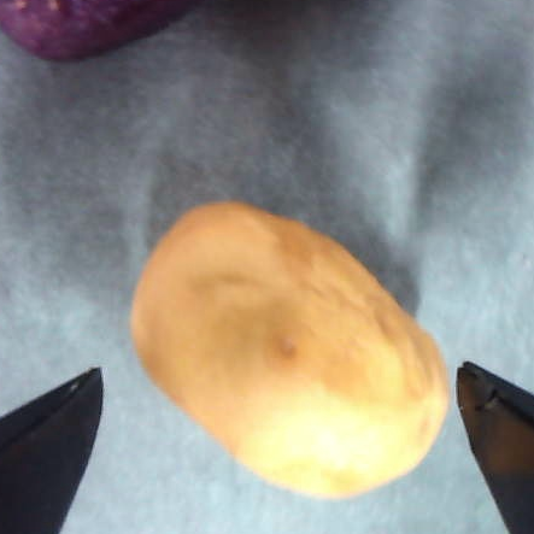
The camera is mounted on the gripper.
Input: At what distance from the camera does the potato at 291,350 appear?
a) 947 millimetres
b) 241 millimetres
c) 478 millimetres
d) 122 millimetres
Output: d)
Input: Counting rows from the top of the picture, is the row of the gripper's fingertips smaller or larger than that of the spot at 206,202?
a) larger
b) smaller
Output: a)
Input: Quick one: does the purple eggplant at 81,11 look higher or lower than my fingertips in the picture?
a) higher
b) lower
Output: a)
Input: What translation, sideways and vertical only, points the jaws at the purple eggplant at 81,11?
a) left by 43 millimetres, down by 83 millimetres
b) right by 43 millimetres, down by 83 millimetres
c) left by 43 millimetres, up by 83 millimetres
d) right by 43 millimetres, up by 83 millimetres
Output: c)
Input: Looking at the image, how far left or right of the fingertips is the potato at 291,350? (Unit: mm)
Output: Right by 2 millimetres
